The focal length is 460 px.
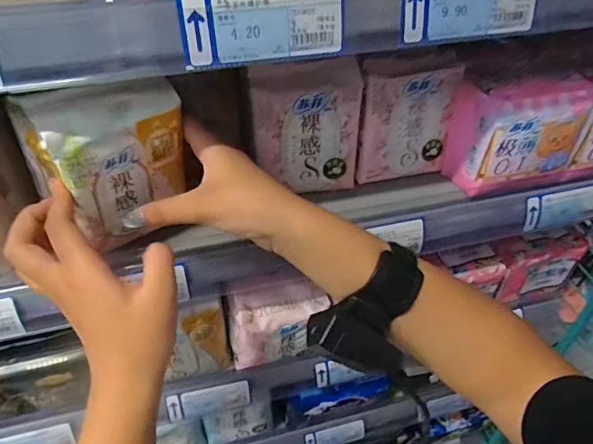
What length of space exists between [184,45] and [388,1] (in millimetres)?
125

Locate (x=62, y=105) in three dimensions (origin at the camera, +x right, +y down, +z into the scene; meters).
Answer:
(-0.147, -0.073, 0.288)

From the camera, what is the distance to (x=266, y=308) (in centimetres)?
45.4

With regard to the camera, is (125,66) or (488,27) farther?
(488,27)

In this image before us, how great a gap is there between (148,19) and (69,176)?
0.11 meters

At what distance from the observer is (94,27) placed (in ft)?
0.82

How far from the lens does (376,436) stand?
729mm

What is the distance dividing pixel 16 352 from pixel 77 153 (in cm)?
22.0

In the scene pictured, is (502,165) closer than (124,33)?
No

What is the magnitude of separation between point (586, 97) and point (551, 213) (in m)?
0.11

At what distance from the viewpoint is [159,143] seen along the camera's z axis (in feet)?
1.06

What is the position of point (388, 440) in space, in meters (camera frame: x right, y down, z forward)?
(0.156, 0.371, 0.767)

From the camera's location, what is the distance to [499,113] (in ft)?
1.28

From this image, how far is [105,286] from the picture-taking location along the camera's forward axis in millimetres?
274

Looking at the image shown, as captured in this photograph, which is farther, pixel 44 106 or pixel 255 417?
pixel 255 417

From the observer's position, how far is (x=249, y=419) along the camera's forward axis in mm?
610

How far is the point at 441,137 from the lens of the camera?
447 mm

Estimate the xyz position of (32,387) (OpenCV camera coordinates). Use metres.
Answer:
(-0.243, 0.152, 0.410)

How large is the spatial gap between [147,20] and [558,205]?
408 mm

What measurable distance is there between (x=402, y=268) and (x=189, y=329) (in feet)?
0.74

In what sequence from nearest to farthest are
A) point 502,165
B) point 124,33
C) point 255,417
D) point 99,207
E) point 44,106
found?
point 124,33
point 44,106
point 99,207
point 502,165
point 255,417

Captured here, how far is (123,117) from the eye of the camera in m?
0.30

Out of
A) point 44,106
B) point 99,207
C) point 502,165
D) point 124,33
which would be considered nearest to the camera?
point 124,33
